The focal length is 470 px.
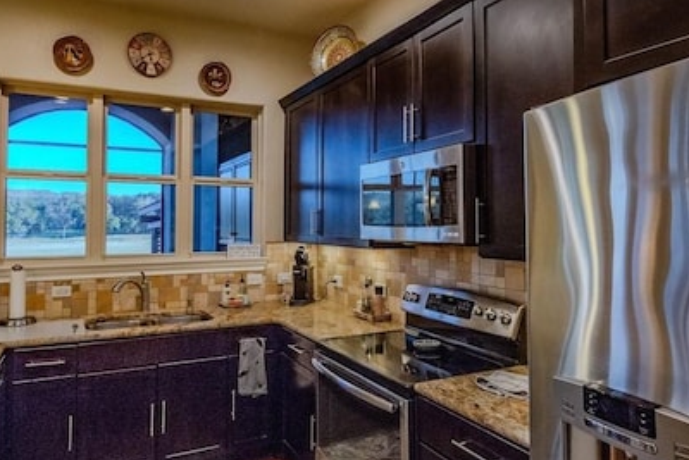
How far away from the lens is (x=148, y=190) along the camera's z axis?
323 cm

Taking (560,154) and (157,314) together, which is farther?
(157,314)

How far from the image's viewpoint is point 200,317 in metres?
3.02

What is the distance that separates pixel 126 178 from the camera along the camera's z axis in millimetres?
3111

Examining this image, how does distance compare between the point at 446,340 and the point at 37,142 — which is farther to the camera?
the point at 37,142

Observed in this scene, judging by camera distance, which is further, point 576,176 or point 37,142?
point 37,142

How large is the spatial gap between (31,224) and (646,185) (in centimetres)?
316

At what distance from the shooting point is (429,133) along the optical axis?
2.23 m

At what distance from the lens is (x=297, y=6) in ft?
10.5

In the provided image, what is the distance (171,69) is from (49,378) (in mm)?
2134

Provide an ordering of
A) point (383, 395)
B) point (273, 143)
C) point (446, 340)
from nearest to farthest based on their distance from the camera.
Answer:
point (383, 395) < point (446, 340) < point (273, 143)

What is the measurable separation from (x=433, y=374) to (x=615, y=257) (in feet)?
3.28

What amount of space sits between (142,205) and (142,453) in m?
1.64

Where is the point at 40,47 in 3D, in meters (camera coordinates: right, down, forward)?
(-1.90, -1.13, 2.76)

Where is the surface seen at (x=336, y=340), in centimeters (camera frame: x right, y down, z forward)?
(-5, 56, 234)

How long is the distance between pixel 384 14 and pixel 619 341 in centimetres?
267

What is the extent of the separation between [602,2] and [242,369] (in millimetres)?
2330

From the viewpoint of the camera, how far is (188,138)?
11.0 feet

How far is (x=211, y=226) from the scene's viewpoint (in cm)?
344

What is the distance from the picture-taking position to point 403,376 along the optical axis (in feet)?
5.96

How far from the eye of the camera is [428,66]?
7.39ft

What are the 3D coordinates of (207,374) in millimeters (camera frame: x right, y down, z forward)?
(-813, 851, 2627)

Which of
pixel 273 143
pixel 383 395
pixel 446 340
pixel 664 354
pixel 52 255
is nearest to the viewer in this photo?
pixel 664 354
